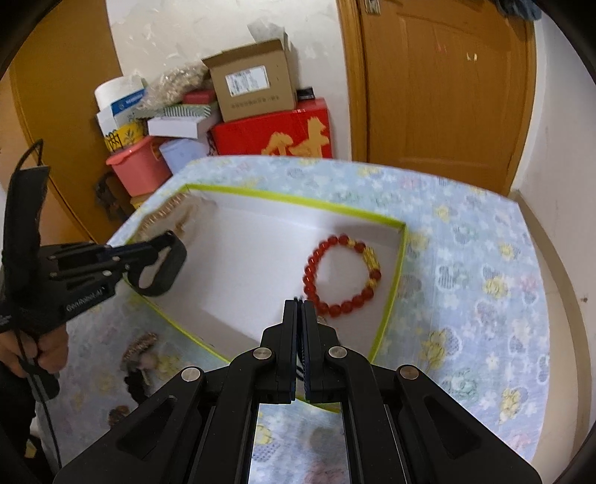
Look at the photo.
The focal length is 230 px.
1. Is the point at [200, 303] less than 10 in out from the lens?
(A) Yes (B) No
A
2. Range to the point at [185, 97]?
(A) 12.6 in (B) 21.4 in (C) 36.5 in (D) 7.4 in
B
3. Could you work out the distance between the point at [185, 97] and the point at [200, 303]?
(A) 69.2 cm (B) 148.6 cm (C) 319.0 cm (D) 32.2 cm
A
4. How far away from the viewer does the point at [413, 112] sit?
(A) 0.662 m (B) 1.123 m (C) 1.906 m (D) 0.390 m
A
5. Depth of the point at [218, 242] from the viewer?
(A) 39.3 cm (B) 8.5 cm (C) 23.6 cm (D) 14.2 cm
C
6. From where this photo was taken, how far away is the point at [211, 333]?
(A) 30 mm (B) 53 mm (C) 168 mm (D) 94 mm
C
